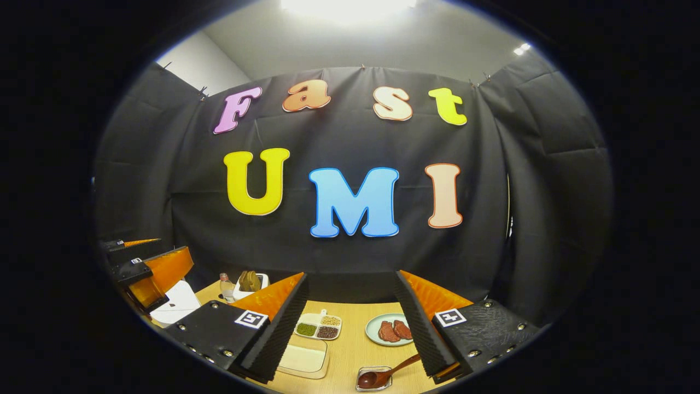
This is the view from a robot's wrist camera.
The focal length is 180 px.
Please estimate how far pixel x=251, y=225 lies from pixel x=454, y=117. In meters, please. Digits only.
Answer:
1.103
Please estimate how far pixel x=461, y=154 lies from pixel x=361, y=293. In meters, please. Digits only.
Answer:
0.812
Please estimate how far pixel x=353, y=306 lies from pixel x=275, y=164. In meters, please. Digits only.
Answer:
0.726
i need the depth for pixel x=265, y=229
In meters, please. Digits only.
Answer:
0.644
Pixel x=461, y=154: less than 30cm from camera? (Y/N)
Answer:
N.
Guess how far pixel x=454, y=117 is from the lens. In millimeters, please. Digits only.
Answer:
675
